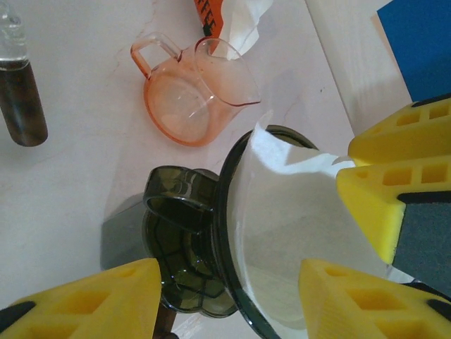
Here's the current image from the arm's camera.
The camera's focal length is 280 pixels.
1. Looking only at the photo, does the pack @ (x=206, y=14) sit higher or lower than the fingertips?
higher
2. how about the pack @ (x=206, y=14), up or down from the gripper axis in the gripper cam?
up
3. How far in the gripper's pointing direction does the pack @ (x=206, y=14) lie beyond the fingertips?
~0.376 m
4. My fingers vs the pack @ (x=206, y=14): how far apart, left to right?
0.032 m left
